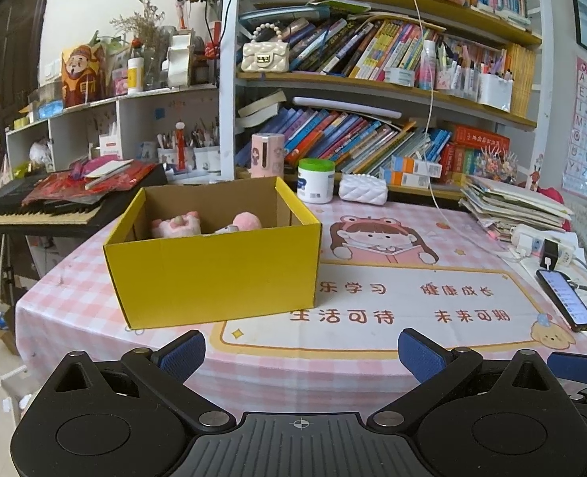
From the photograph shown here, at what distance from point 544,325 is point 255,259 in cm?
46.1

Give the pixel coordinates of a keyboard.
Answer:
(35, 216)

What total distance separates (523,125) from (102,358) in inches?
47.34

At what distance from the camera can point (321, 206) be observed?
735 millimetres

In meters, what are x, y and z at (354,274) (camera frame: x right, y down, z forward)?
(0.096, 0.057, 0.459)

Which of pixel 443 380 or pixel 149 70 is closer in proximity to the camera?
pixel 443 380

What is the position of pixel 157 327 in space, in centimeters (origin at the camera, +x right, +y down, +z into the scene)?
(-16.9, 10.7, 33.0)

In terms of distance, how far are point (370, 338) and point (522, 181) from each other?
0.86 m

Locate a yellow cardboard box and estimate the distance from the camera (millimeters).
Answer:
(218, 277), 322 millimeters

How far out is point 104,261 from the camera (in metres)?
0.46

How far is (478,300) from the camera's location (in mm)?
403

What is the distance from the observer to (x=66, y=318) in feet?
1.05

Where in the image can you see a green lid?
[316,165]

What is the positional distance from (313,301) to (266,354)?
99 mm

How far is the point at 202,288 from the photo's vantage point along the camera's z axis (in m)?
0.32

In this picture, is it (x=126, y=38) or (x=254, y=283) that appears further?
(x=126, y=38)

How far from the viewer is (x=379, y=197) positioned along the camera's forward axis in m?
0.74

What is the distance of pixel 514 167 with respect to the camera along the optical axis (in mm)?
775

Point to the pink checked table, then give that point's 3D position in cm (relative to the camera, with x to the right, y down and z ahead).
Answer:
(62, 300), at (-36.2, 8.7, 35.4)

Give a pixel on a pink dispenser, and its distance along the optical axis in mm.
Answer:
[266,154], 710 mm

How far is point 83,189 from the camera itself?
66.2cm

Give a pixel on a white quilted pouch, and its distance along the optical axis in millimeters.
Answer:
(362, 188), 742 millimeters

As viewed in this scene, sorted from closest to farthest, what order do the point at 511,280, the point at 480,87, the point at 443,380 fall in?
the point at 443,380, the point at 511,280, the point at 480,87
